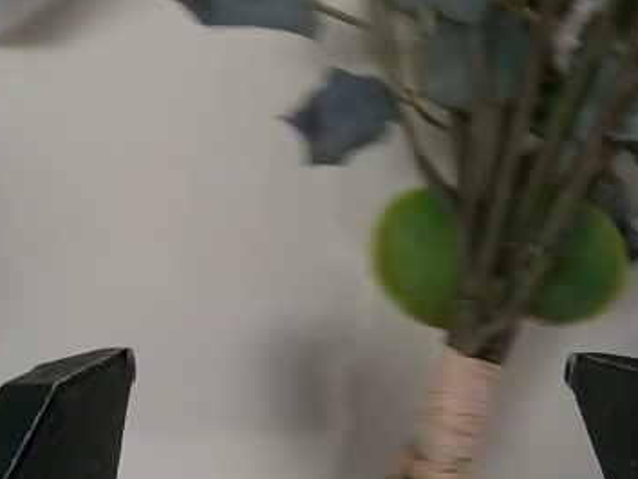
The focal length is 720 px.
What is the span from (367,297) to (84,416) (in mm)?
83

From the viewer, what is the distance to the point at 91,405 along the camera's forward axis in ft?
0.270

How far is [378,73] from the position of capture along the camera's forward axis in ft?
0.550

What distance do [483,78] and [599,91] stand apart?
0.86 inches

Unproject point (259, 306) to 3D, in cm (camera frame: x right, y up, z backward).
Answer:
(-1.3, -1.4, -15.1)

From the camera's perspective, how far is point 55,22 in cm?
16.8

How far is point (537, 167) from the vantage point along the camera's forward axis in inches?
5.46

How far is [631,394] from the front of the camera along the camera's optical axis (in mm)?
88

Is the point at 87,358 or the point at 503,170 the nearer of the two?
the point at 87,358

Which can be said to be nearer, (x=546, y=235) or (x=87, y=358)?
(x=87, y=358)

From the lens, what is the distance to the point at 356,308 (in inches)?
5.99

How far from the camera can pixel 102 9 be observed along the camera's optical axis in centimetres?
17.0

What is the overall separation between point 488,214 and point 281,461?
0.210ft

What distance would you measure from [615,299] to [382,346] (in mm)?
48

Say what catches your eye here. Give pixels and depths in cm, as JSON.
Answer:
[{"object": "bound stem", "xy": [452, 411], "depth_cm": 13.6}]

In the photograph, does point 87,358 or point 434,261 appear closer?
point 87,358

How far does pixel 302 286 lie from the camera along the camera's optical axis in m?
0.153

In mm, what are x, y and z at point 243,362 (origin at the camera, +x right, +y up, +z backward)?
(-16, -26, -147)
